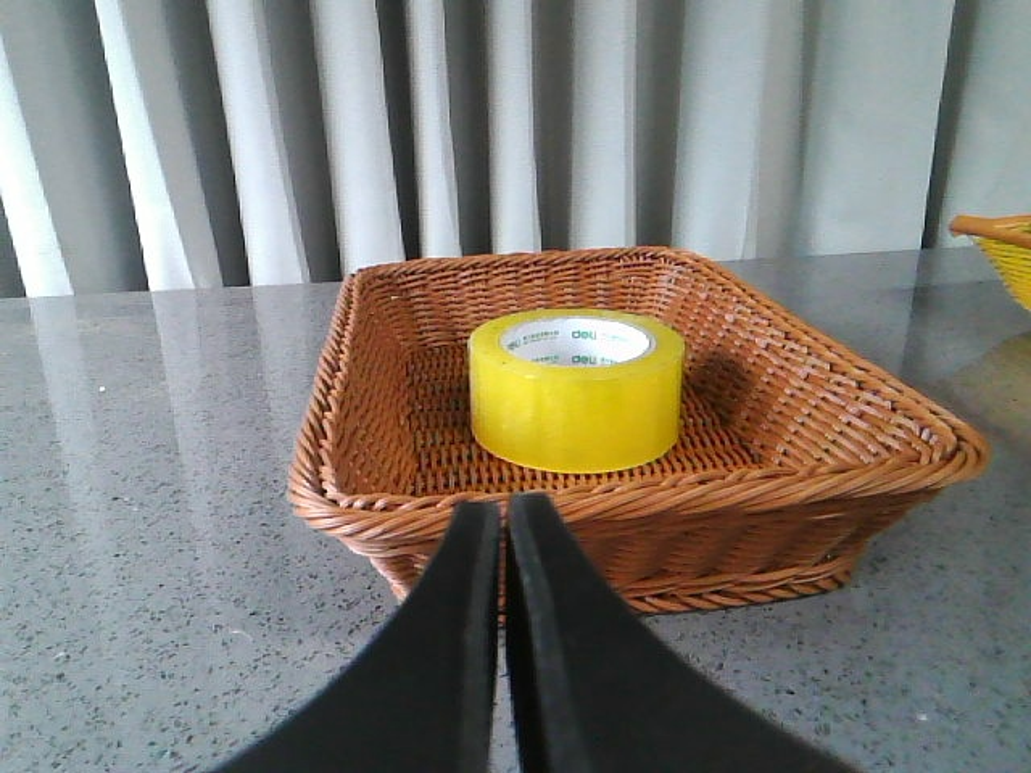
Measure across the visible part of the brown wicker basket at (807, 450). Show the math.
Real span ~ 24.8 cm
Edges: (309, 407), (986, 451)
Span in pixels = sqrt((986 - 309)**2 + (451 - 407)**2) = 678 px
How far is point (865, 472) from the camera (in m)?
0.253
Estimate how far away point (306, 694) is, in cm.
26.2
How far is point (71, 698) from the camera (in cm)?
26.5
